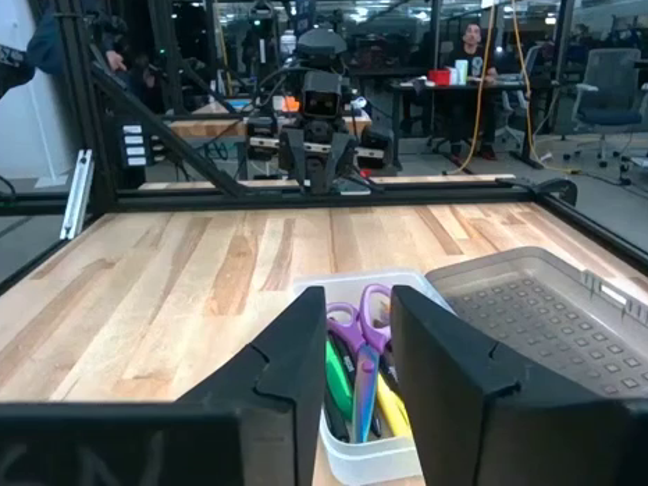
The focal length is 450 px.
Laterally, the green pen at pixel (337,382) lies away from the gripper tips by 4 mm to the left.
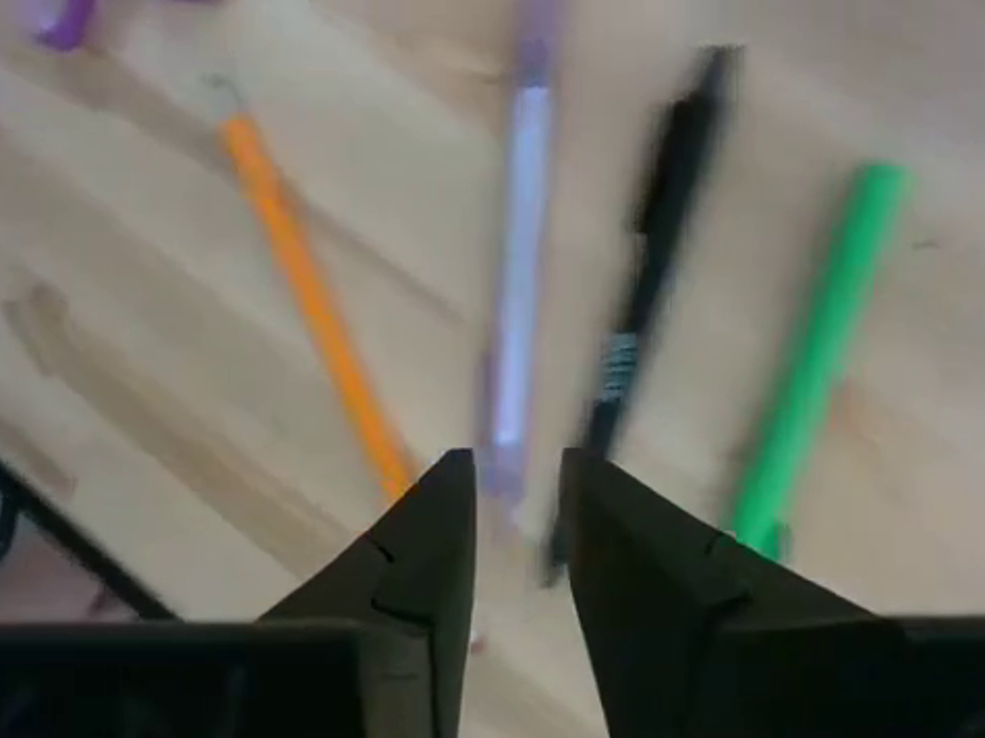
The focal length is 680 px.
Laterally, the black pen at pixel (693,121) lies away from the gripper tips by 37 mm to the right.
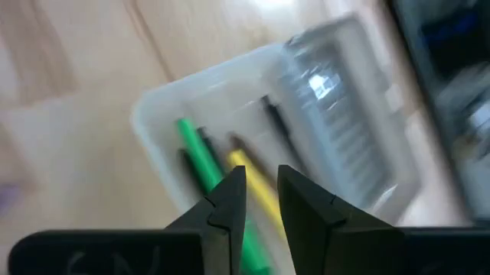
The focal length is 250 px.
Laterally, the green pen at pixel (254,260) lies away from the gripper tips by 4 mm to the left.
